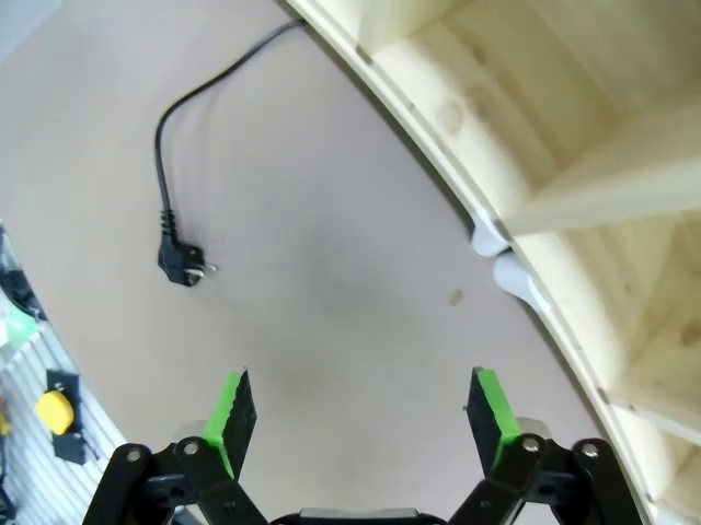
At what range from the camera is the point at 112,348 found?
1.120 ft

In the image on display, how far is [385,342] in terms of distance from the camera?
1.174 ft

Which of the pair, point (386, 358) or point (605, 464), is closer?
point (605, 464)

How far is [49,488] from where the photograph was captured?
18.40 inches

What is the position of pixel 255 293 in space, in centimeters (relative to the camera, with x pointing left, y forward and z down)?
(8.6, 35.1, 2.0)

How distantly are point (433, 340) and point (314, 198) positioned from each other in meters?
0.170

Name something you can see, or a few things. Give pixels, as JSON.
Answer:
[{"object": "cable", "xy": [159, 150]}]

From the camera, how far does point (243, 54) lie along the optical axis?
1.154 feet

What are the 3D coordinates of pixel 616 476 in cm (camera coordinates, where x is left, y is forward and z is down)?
(-6.5, 7.3, 5.1)

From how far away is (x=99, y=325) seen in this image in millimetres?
341

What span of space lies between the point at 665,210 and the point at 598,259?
0.585 ft

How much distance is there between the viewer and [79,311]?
13.36 inches

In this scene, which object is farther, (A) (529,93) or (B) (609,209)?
(A) (529,93)

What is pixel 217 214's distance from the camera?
0.350 meters

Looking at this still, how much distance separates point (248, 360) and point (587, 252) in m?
0.318

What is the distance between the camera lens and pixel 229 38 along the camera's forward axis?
35.1 cm

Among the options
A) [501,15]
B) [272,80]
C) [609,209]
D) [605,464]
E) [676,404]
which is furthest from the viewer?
[272,80]

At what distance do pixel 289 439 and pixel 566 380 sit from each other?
0.292 meters
